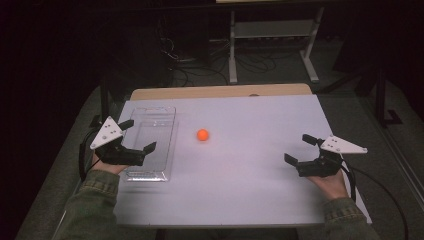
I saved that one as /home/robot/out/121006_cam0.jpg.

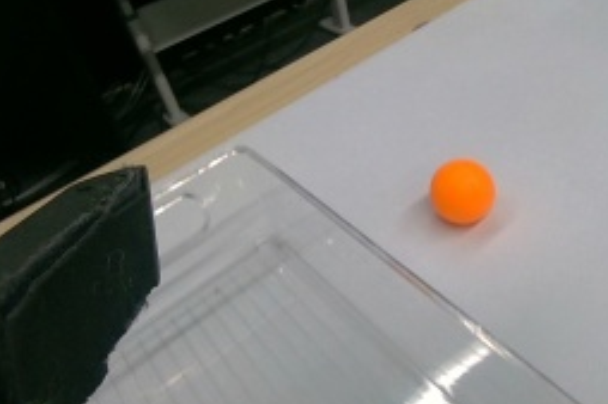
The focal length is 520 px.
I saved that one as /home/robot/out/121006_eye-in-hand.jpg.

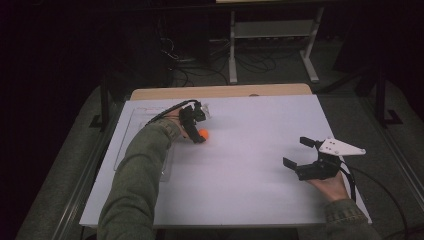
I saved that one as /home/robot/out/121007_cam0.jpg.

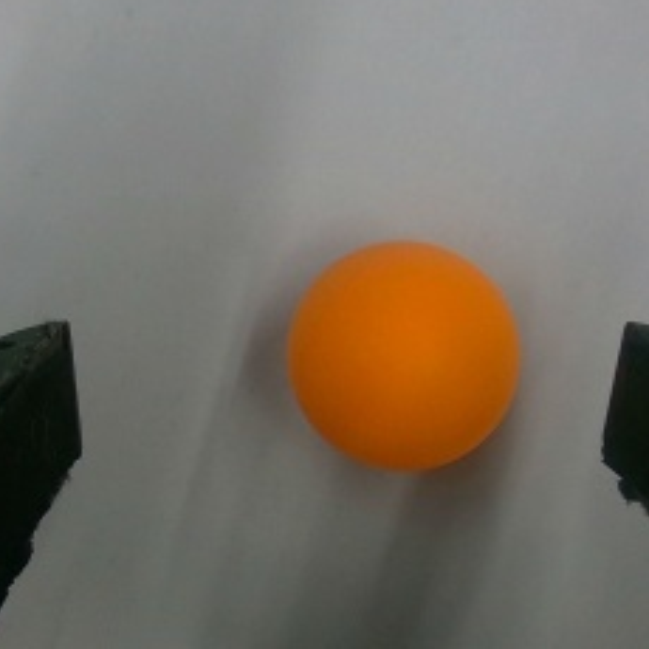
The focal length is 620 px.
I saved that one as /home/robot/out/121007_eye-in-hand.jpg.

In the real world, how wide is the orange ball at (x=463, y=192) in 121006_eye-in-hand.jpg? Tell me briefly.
For the orange ball at (x=463, y=192) in 121006_eye-in-hand.jpg, the width is 4.2 cm.

